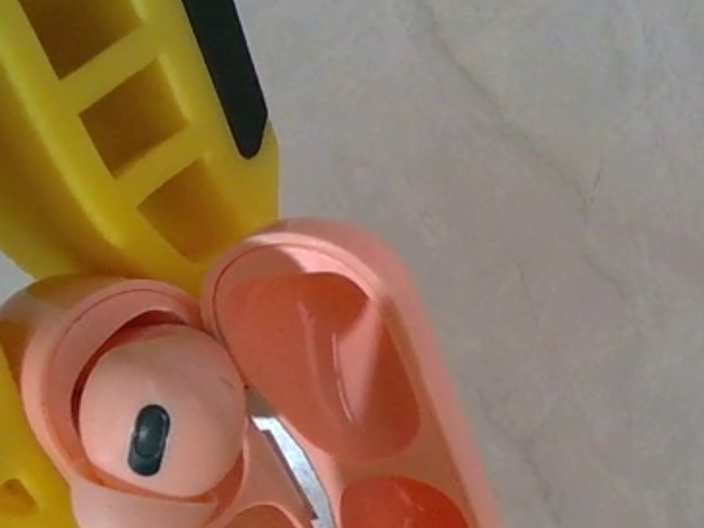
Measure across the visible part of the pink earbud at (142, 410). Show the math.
Actual size ≈ 1.6 cm
Endpoints: (78, 410), (245, 410)
Size in the image = 245 − 78 = 167 px
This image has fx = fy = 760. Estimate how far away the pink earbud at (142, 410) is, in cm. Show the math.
Depth = focal length × actual size / size in the image = 760 × 1.6 / 167 = 7.3 cm
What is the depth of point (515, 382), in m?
0.414
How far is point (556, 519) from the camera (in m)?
0.430
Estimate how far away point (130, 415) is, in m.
0.074
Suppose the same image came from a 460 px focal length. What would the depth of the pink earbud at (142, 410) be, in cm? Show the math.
Depth = focal length × actual size / size in the image = 460 × 1.6 / 167 = 4.4 cm
